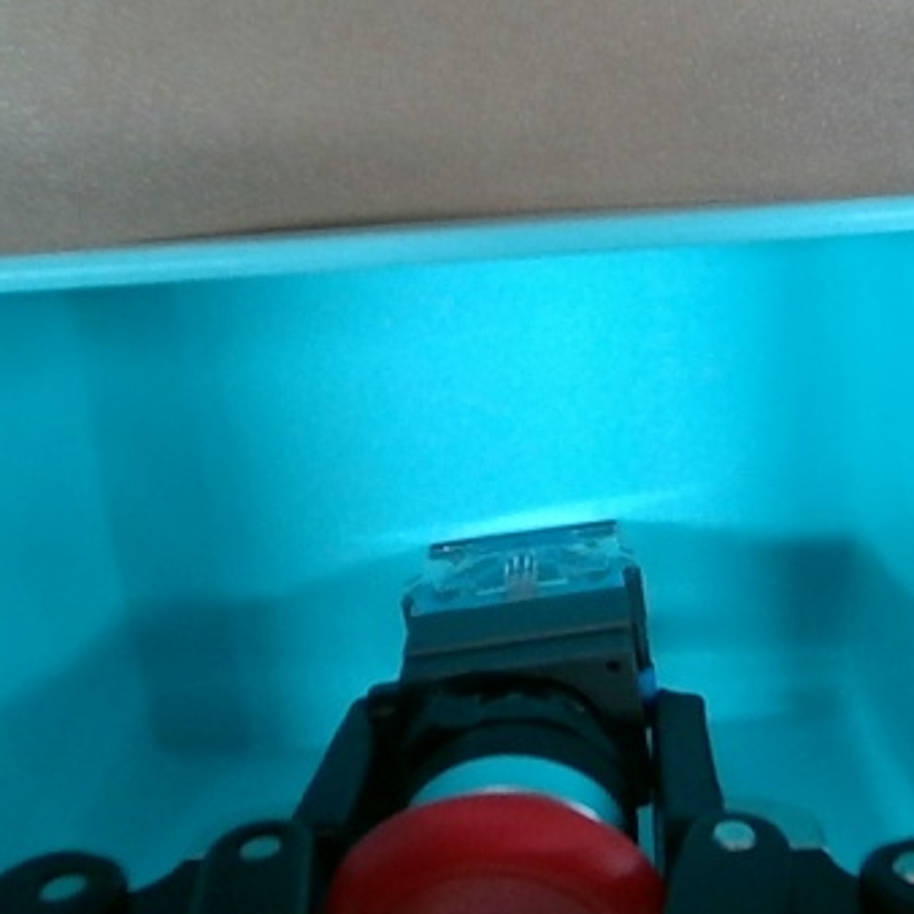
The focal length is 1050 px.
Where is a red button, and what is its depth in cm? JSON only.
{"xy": [485, 896], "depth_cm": 10.6}
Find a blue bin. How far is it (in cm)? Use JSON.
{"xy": [77, 523], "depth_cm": 17.4}
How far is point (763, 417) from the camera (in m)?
0.18
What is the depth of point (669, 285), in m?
0.17
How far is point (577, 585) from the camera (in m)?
0.16
